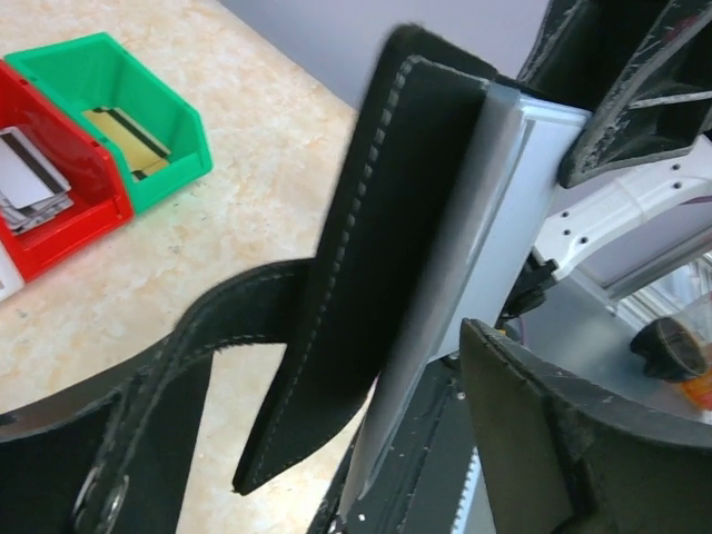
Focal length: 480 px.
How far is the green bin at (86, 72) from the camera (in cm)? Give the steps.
Physical size ≈ 18.5 cm
Edge pixels: (64, 42), (184, 183)
Size in the image = √((184 − 64)² + (183 − 42)²) = 185 px
Depth = focal length × physical size ÷ size in the image = 480 × 18.5 ÷ 185 = 48.0 cm
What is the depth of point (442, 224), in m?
0.14
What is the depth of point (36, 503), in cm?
6.4
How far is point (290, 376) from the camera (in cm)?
13.4
